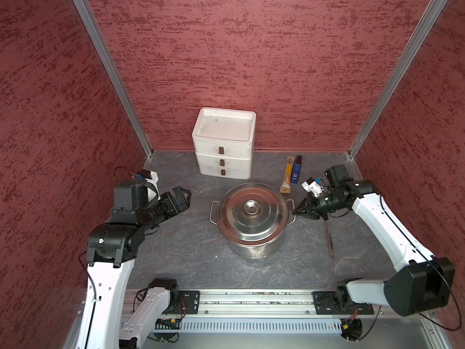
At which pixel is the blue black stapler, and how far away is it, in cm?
(296, 170), 108.6 cm
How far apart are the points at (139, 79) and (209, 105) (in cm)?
32.2
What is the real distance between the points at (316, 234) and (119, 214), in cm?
77.7
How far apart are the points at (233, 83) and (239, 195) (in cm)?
49.7
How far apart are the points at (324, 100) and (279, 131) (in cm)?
26.5
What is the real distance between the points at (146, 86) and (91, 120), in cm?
28.8
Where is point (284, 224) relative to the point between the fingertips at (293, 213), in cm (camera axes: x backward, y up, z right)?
1.9, -3.5, -3.4
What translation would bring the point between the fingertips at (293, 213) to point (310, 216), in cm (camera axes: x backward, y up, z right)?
6.5, 0.3, 4.1
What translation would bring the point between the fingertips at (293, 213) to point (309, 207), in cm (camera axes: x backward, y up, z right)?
9.2, 3.8, 2.9
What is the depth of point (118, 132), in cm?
98.0
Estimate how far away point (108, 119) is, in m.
0.89
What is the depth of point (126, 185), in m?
0.44
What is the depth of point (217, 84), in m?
0.95
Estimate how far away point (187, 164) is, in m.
1.17
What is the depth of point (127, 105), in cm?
101.1
